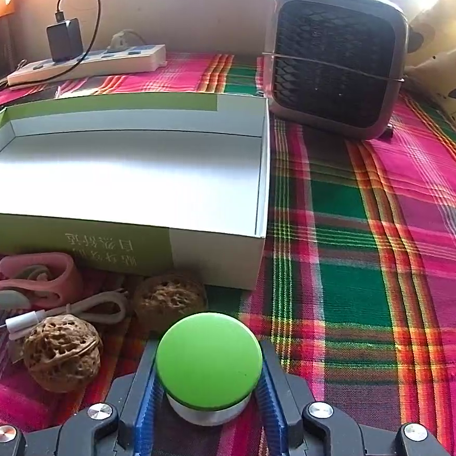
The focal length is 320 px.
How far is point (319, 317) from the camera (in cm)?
13.8
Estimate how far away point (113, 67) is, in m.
0.36
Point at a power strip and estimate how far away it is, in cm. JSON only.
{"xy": [136, 58], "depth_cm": 35.4}
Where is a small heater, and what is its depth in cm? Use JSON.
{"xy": [334, 42], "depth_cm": 18.5}
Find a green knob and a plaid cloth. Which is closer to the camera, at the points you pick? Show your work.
Green knob: at (209, 358), depth: about 9.6 cm
Plaid cloth: at (410, 289), depth: about 14.6 cm
Comparison: 9.6 < 14.6
Closer to the camera: green knob
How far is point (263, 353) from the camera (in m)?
0.10
